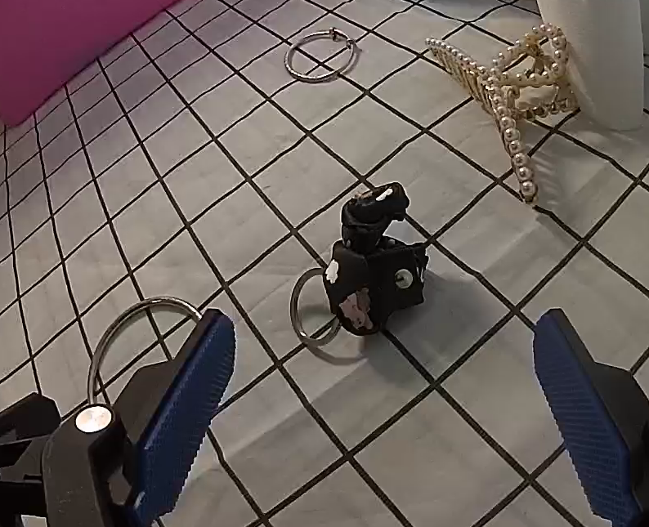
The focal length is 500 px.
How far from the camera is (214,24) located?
36.0cm

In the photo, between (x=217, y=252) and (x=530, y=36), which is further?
(x=217, y=252)

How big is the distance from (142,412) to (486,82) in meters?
0.18

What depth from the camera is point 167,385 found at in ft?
0.30

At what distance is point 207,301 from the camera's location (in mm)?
220

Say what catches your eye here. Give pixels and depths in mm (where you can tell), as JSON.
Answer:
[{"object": "black clip", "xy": [378, 273], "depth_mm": 175}, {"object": "small silver hoop", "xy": [321, 58]}]

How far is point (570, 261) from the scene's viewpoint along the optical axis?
0.17 meters

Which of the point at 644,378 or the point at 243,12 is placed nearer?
the point at 644,378

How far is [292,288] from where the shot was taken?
20.9cm

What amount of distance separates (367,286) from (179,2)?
378 mm

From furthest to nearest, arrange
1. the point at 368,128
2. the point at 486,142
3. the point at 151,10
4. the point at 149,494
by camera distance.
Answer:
the point at 151,10, the point at 368,128, the point at 486,142, the point at 149,494

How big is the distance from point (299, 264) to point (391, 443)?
0.09 m

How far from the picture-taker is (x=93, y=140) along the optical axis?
32.9cm

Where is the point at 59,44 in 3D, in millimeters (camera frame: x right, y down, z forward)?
(-241, -182, 369)

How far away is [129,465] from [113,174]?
0.26 meters

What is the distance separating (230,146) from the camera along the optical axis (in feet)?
0.89

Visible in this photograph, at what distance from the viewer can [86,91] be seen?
0.38m

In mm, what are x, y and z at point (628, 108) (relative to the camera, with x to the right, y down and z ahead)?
(131, -65, 181)
